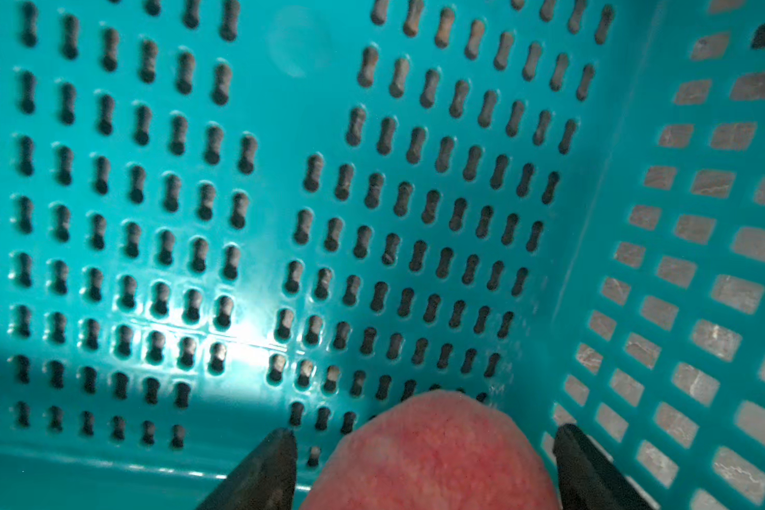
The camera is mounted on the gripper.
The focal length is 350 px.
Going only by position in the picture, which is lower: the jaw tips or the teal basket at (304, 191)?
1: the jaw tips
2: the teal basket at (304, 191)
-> 1
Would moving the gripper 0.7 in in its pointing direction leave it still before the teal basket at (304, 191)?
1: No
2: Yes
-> 2
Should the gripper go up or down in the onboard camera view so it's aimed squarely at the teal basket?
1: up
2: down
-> 1
